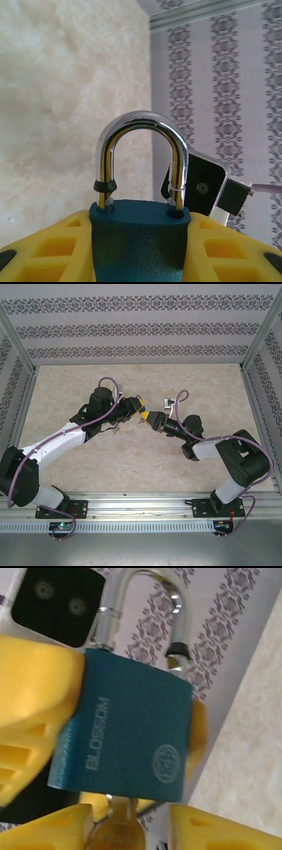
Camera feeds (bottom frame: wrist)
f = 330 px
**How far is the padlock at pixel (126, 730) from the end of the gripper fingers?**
roughly 29 millimeters

